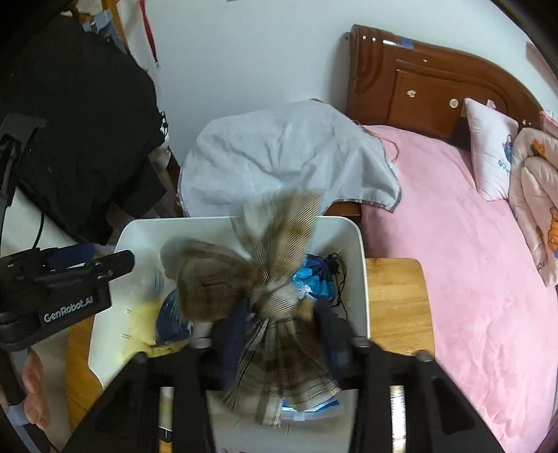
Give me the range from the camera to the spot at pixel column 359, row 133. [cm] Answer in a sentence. In camera coordinates, the spot at pixel column 359, row 133 has a depth of 45.6 centimetres.
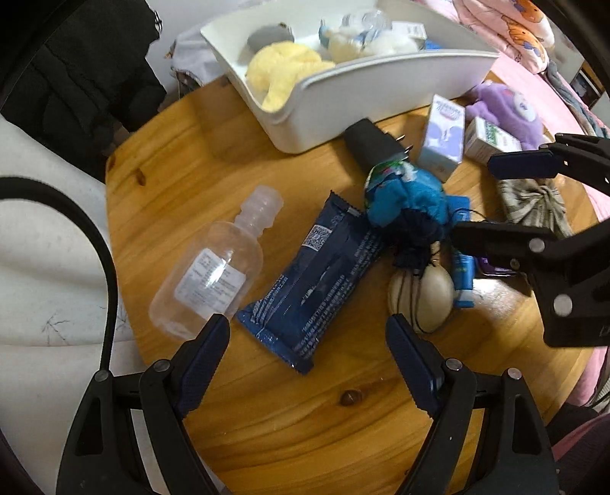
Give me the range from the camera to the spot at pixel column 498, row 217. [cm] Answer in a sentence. In camera coordinates, the spot at pixel column 498, row 217 has a depth of 17.0 centimetres.
